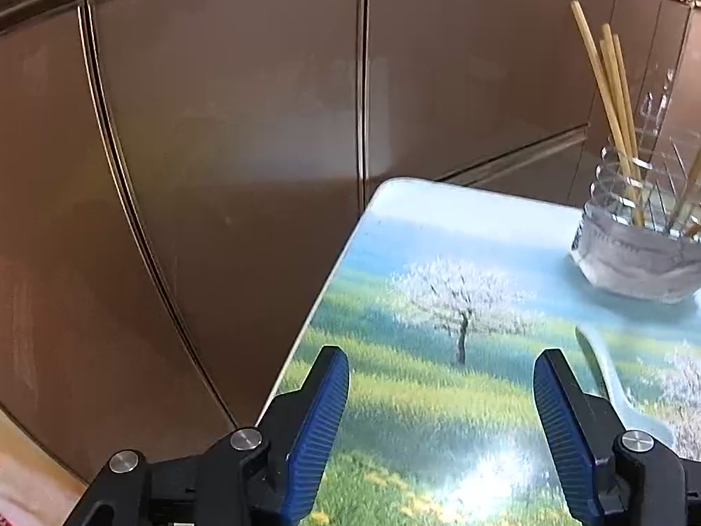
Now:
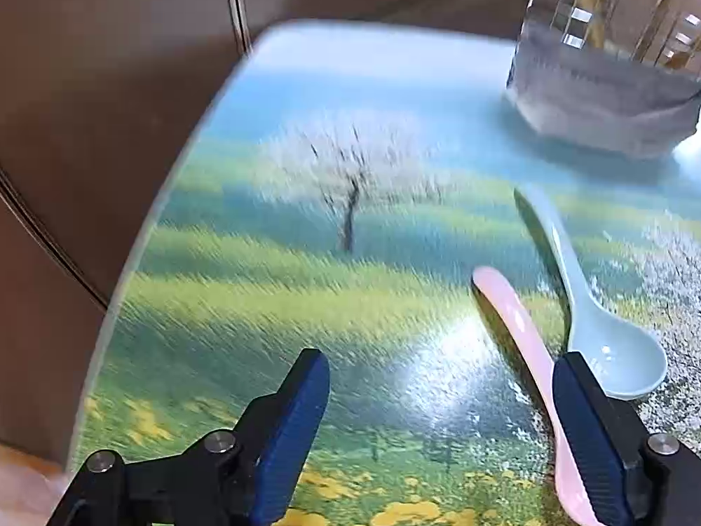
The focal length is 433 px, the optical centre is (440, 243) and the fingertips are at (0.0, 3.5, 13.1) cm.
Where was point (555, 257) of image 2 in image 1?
[602, 373]
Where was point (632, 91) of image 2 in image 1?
[663, 256]
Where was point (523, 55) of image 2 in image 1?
[586, 230]
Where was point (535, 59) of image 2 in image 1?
[595, 233]
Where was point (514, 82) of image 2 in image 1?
[578, 248]
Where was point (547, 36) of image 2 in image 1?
[604, 216]
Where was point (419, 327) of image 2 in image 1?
[511, 416]
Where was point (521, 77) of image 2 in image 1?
[584, 246]
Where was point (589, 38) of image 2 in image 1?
[634, 219]
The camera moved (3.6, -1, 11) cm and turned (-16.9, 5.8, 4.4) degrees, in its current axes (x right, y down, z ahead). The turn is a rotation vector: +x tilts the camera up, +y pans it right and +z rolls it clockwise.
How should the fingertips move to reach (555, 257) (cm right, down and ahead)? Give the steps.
Same point in image 1: (602, 373)
Lens distortion: too large to triangulate
Depth by eye ≈ 23.0 cm
Right of the camera ≈ 6.3 cm
Down from the camera ≈ 0.8 cm
From the fingertips = (right, down, depth) − fingertips = (6.3, 0.8, 23.0) − (0.0, 3.5, 13.1) = (6.3, -2.7, 9.9) cm
Between the fingers? no
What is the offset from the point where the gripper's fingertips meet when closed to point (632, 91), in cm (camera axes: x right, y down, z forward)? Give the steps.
Same point in image 1: (663, 256)
Lens distortion: too large to triangulate
Depth by eye ≈ 25.0 cm
Right of the camera ≈ 12.5 cm
Down from the camera ≈ -9.9 cm
From the fingertips = (right, down, depth) − fingertips = (12.5, -9.9, 25.0) − (0.0, 3.5, 13.1) = (12.5, -13.4, 11.9) cm
Between the fingers? no
